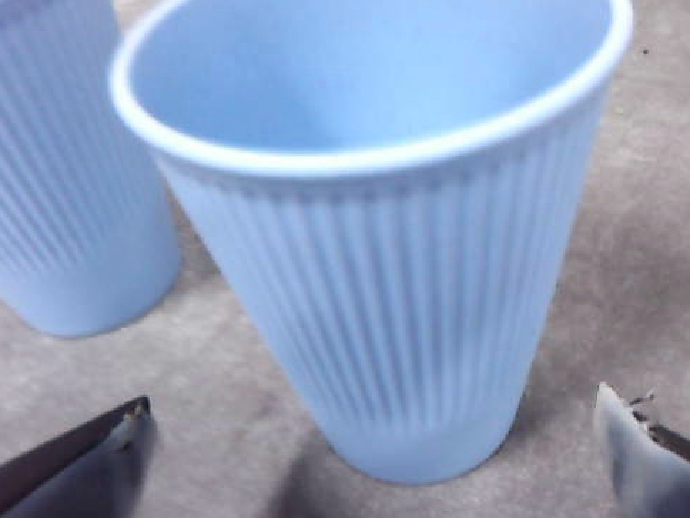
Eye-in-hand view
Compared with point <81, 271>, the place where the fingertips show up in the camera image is lower.
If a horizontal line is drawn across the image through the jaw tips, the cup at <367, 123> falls above it.
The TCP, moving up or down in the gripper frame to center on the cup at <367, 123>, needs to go 5 centimeters up.
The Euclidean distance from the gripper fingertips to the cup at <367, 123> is 7 centimeters.
